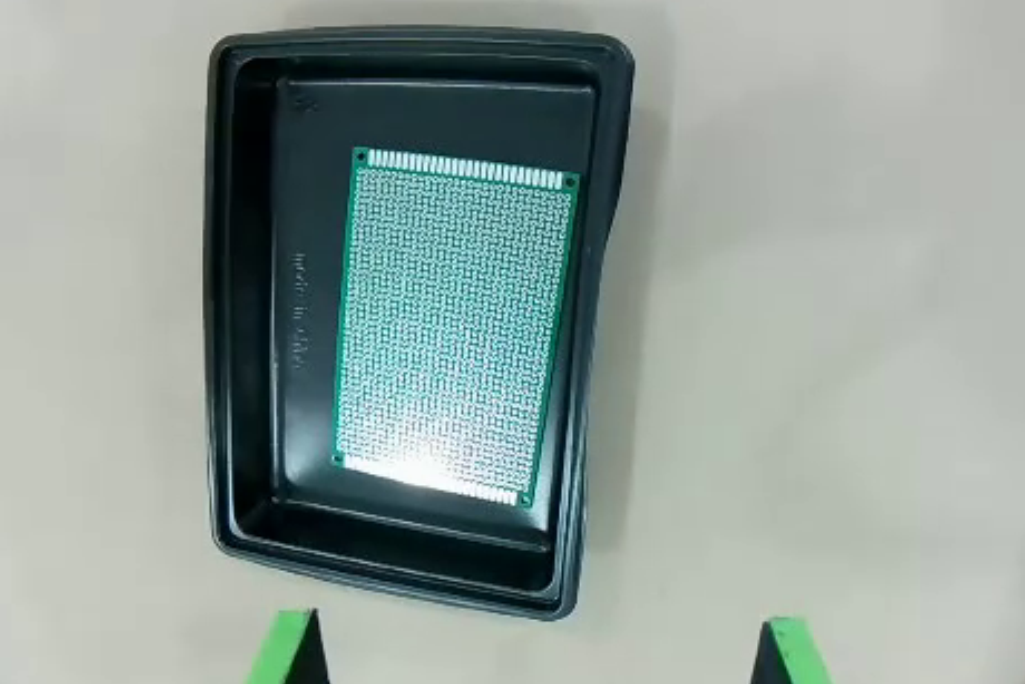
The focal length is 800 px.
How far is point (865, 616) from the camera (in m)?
0.274
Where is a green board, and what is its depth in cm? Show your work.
Position in the image: (455, 243)
Endpoints: (422, 485), (467, 161)
Span in the image = √((467 - 422)² + (485 - 161)²) = 327 px
Actual span ≈ 11.9 cm
Distance from the camera = focal length × actual span / span in the image = 800 × 11.9 / 327 = 29.1 cm
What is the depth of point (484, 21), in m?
0.243
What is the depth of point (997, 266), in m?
0.229
